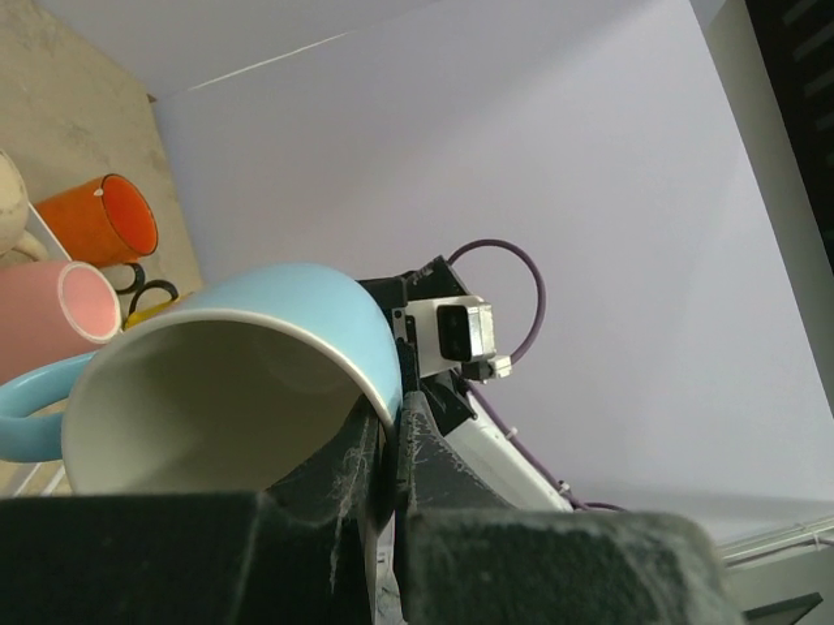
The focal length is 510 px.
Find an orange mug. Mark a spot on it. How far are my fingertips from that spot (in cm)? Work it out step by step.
Where the fingertips would meet: at (395, 402), depth ≈ 14.8 cm
Orange mug: at (102, 222), depth ≈ 49.3 cm
Forward = object depth - fingertip depth = 49.3 - 14.8 = 34.5 cm
Right of the fingertips ≈ -30.7 cm
Down from the fingertips ≈ -11.8 cm
Total distance = sqrt(forward^2 + right^2 + down^2) = sqrt(34.5^2 + (-30.7)^2 + (-11.8)^2) = 47.7 cm
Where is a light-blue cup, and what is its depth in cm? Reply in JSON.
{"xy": [215, 396], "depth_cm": 16.6}
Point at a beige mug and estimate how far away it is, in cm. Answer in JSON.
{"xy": [16, 240], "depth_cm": 32.9}
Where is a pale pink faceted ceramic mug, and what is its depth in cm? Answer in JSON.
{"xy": [59, 305], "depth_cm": 31.1}
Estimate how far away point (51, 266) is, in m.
0.322
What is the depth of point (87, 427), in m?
0.120
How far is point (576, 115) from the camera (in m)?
0.849
